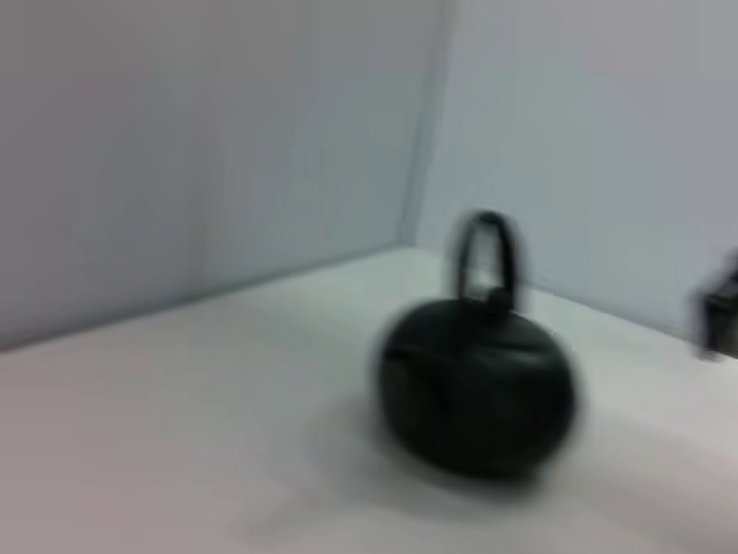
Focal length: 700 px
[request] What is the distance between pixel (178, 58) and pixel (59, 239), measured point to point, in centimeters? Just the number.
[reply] 15.5
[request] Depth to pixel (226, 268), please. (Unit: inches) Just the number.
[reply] 25.0
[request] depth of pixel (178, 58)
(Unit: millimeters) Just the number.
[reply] 513
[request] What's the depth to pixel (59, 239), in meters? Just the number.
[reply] 0.474
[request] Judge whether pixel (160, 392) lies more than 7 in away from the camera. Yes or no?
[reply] Yes
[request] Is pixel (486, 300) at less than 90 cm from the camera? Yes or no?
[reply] Yes
